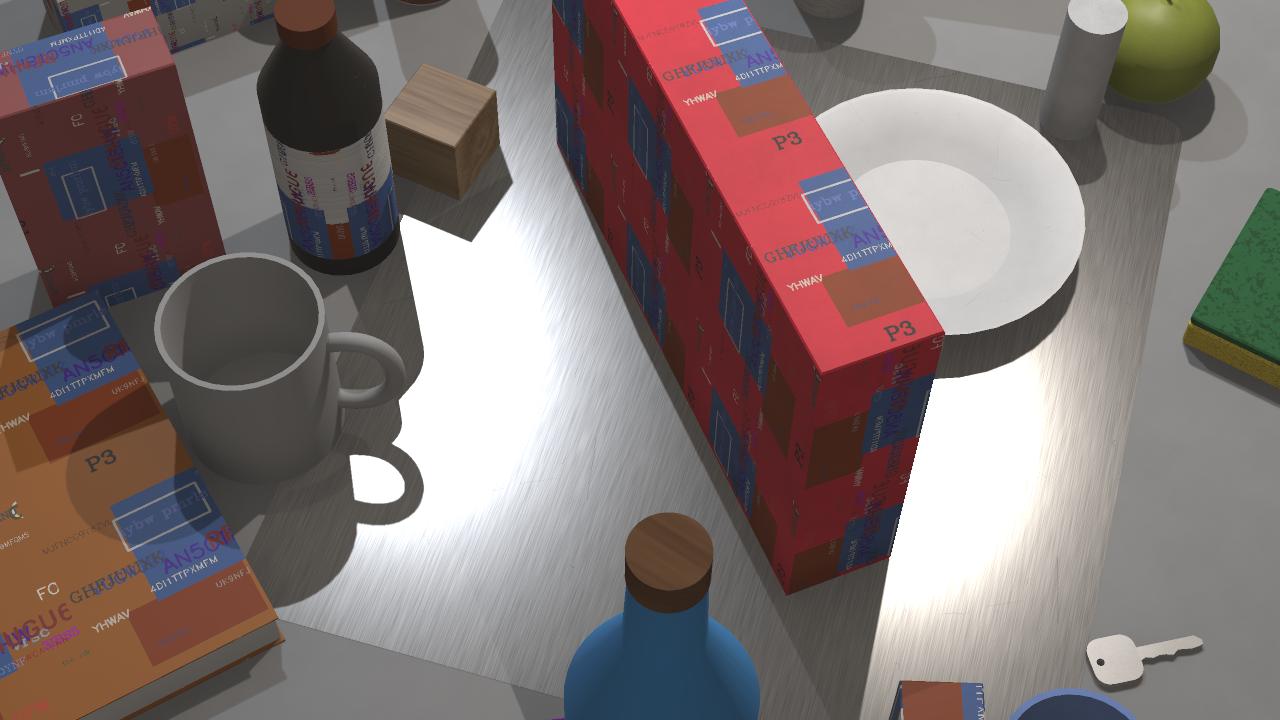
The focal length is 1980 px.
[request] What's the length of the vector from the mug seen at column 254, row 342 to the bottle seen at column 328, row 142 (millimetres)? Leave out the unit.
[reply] 123
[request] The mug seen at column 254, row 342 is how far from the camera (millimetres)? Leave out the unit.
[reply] 1063
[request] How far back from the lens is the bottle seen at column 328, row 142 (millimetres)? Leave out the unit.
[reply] 1014
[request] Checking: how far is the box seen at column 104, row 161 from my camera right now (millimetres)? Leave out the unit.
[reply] 1003
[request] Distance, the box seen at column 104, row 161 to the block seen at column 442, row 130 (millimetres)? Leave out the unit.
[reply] 192
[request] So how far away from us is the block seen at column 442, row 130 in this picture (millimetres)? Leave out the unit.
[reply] 1105
